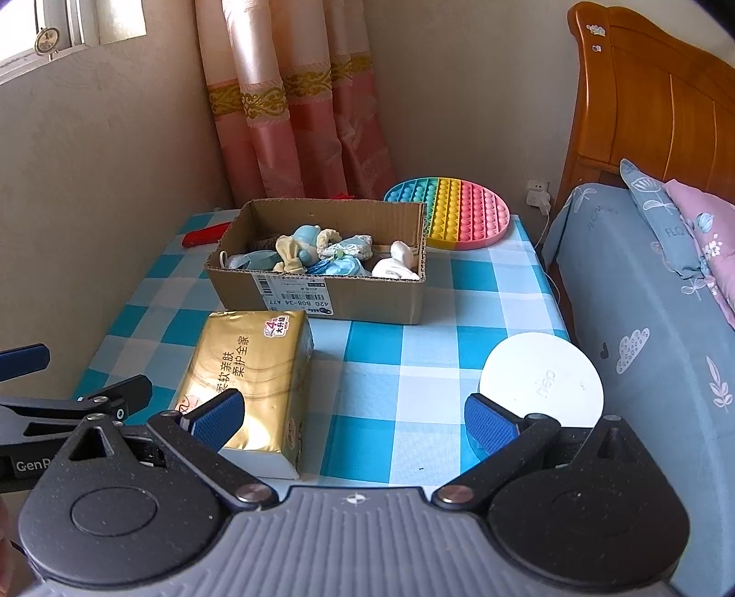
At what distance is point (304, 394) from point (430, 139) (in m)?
1.038

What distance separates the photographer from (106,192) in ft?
1.132

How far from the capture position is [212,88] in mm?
515

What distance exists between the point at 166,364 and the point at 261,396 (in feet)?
0.575

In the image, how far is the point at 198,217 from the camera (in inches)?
21.77

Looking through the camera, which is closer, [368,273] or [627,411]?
[368,273]

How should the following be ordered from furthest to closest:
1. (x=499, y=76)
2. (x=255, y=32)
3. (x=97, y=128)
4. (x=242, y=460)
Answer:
(x=499, y=76), (x=255, y=32), (x=97, y=128), (x=242, y=460)

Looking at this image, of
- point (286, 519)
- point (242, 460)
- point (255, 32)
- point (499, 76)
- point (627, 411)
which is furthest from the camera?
point (499, 76)

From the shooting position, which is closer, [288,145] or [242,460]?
[242,460]

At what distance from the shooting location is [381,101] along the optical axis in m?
0.985

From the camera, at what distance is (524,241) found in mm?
459

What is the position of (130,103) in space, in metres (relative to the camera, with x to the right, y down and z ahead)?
(-0.341, -0.292, 0.349)

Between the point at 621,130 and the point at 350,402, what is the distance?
1.092 m

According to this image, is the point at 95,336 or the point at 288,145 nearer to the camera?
the point at 95,336

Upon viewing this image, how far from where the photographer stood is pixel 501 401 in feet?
0.684

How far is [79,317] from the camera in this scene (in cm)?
31.5

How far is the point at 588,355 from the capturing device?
0.755 meters

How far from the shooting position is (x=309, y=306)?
35.0cm

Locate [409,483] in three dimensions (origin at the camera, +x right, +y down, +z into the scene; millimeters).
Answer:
(34, 142, 235)

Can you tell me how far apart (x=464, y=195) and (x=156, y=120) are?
519mm

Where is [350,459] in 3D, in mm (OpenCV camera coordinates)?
(-13, 129, 252)

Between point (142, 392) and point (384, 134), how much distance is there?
1.110 meters

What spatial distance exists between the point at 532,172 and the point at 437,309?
1006 mm
